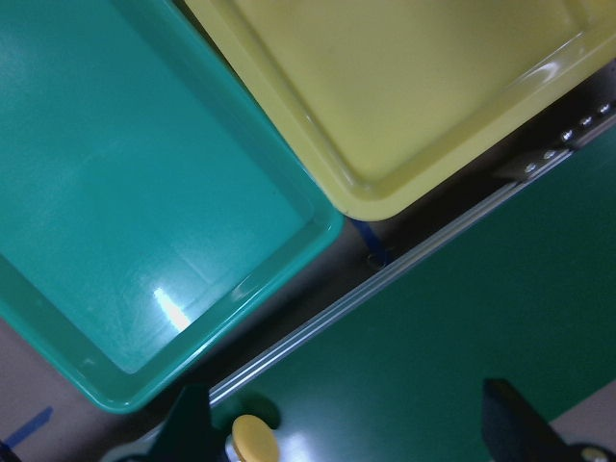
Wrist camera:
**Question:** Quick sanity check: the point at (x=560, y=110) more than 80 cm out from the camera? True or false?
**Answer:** false

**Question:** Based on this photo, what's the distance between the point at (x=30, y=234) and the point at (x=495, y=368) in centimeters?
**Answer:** 35.8 cm

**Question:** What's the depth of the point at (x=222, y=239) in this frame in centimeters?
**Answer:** 35.0 cm

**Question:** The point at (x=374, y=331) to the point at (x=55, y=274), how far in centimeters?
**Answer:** 25.4 cm

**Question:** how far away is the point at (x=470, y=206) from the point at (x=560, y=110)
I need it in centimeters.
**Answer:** 10.0 cm

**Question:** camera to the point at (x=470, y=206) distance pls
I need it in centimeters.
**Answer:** 35.2 cm

